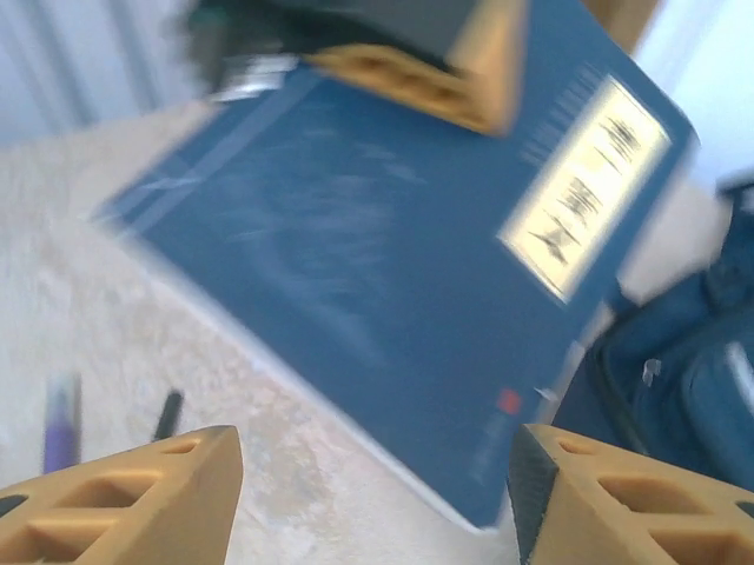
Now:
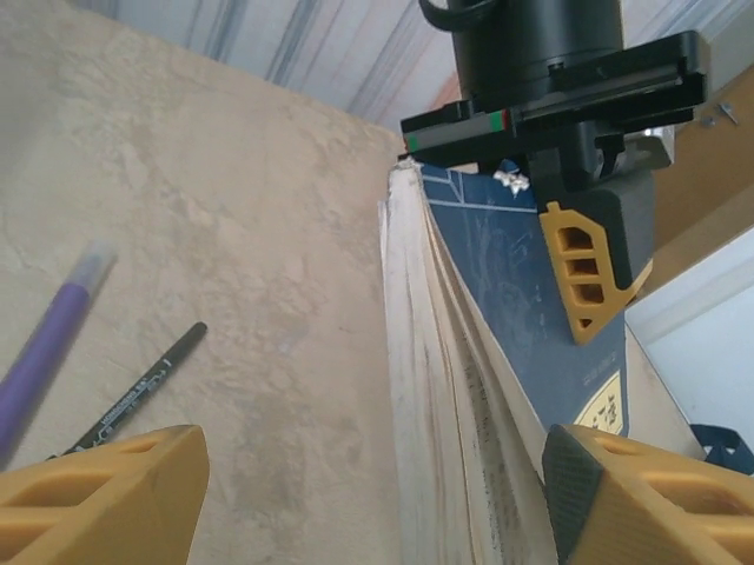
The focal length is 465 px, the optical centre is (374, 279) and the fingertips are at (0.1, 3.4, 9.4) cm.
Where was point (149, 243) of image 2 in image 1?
[100, 346]
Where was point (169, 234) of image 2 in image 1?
[113, 327]
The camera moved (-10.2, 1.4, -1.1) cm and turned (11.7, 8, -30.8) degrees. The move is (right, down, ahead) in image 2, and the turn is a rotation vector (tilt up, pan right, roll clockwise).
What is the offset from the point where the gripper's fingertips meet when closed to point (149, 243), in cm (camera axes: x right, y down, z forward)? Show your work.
Same point in image 1: (100, 346)
Lens distortion: small
Corrected for the turn = (100, 346) rotated by (-11.7, -8, 30.8) degrees = (-21, 263)
Shift in x = -21 - 149 = -170 px
Pixels from centre = -21 - 374 = -395 px
Depth = (focal length · move right - pixels from centre · move ahead) / shift = (465 · (-10.2) - (-395) · (-1.1)) / (-170) = (-4743 - 434.5) / (-170) = -5177.5 / (-170) = 30.5 cm
Right of the camera = (x - centre x) · depth / focal length = (149 - 374) · 30.5 / 465 = -14.8 cm
Down from the camera = (y - centre y) · depth / focal length = (243 - 279) · 30.5 / 465 = -2.4 cm
Offset = (right, down, depth) - fingertips = (-14.8, -2.4, 30.5) - (0.1, 3.4, 9.4) = (-14.9, -5.8, 21.1) cm
Between the fingers? no
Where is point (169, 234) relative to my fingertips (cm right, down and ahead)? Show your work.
Same point in image 1: (113, 327)
Lens distortion: small
Corrected for the turn = (113, 327) rotated by (-11.7, -8, 30.8) degrees = (7, 254)
Shift in x = 7 - 169 = -162 px
Pixels from centre = 7 - 374 = -367 px
Depth = (focal length · move right - pixels from centre · move ahead) / shift = (465 · (-10.2) - (-367) · (-1.1)) / (-162) = (-4743 - 403.7) / (-162) = -5146.7 / (-162) = 31.8 cm
Right of the camera = (x - centre x) · depth / focal length = (169 - 374) · 31.8 / 465 = -14.0 cm
Down from the camera = (y - centre y) · depth / focal length = (234 - 279) · 31.8 / 465 = -3.1 cm
Offset = (right, down, depth) - fingertips = (-14.0, -3.1, 31.8) - (0.1, 3.4, 9.4) = (-14.1, -6.5, 22.4) cm
Between the fingers? no
